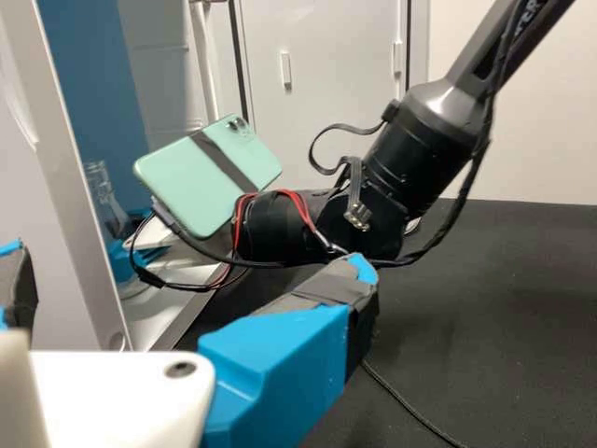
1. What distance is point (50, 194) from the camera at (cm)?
~25.9 cm
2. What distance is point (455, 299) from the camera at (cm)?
~43.7 cm
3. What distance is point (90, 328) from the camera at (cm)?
~29.8 cm
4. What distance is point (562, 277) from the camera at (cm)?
~45.6 cm
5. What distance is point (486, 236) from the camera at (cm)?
~56.4 cm
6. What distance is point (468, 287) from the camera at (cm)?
~45.5 cm
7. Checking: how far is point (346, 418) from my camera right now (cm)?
~30.9 cm
